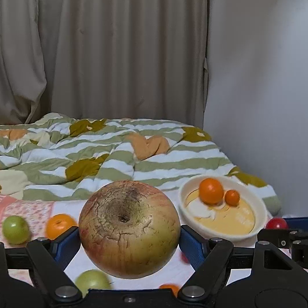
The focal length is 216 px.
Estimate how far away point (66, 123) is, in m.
1.25
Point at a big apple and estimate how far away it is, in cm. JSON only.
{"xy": [129, 229], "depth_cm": 12.4}
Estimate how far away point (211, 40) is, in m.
1.14
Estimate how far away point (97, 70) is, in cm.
129.4
